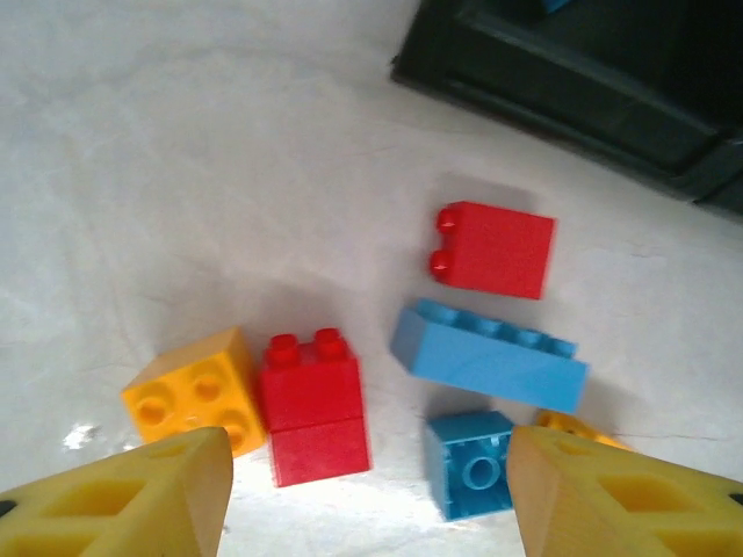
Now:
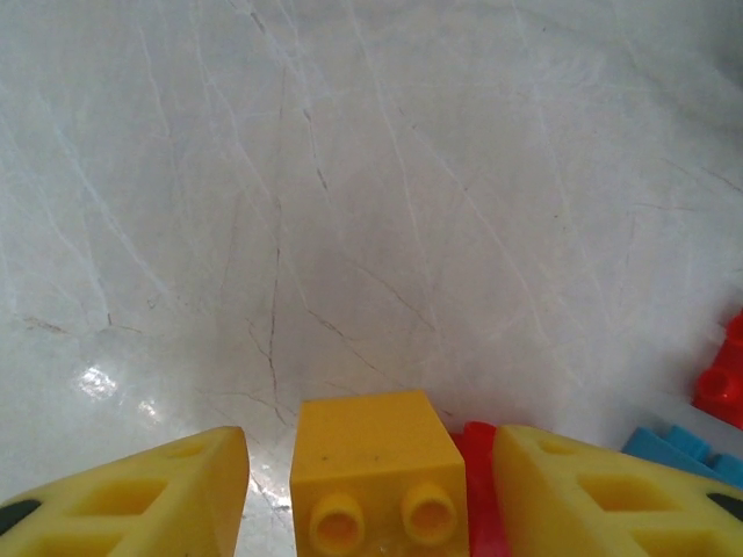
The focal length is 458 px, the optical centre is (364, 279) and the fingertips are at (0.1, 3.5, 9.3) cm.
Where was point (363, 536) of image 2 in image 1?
[172, 413]
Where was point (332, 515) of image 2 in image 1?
[148, 406]
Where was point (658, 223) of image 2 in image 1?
[368, 164]
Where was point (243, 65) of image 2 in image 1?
[34, 139]
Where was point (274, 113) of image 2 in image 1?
[68, 166]
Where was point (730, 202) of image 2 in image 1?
[412, 135]
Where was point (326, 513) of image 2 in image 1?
[143, 404]
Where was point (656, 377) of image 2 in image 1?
[402, 269]
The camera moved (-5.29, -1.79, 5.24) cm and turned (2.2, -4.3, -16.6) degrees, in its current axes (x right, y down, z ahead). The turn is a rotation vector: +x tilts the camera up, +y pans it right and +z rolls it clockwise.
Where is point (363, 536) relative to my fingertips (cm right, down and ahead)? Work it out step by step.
Match in image 1: (172, 413)
Lens distortion: small
Corrected for the turn = (172, 413) rotated by (-2.2, 4.3, 16.6) degrees = (178, 373)
Disparity in x = 178 - 363 = -185 px
Pixels from centre = 178 - 364 = -186 px
Depth = (focal length · move right - pixels from centre · move ahead) / disparity = (458 · (-5.29) - (-186) · 5.24) / (-185) = (-2422.82 - (-974.64)) / (-185) = -1448.18 / (-185) = 7.8 cm
Right of the camera = (x - centre x) · depth / focal length = (363 - 364) · 7.8 / 458 = 0.0 cm
Down from the camera = (y - centre y) · depth / focal length = (536 - 279) · 7.8 / 458 = 4.4 cm
From the fingertips = (right, down, depth) - fingertips = (0.0, 4.4, 7.8) - (0.1, 3.5, 9.3) = (-0.1, 0.9, -1.5) cm
Between the fingers? yes
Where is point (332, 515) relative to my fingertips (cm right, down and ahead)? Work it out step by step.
Match in image 1: (148, 406)
Lens distortion: small
Corrected for the turn = (148, 406) rotated by (-2.2, 4.3, 16.6) degrees = (158, 359)
Disparity in x = 158 - 332 = -174 px
Pixels from centre = 158 - 364 = -206 px
Depth = (focal length · move right - pixels from centre · move ahead) / disparity = (458 · (-5.29) - (-206) · 5.24) / (-174) = (-2422.82 - (-1079.44)) / (-174) = -1343.38 / (-174) = 7.7 cm
Right of the camera = (x - centre x) · depth / focal length = (332 - 364) · 7.7 / 458 = -0.5 cm
Down from the camera = (y - centre y) · depth / focal length = (515 - 279) · 7.7 / 458 = 4.0 cm
From the fingertips = (right, down, depth) - fingertips = (-0.5, 4.0, 7.7) - (0.1, 3.5, 9.3) = (-0.6, 0.5, -1.6) cm
Between the fingers? yes
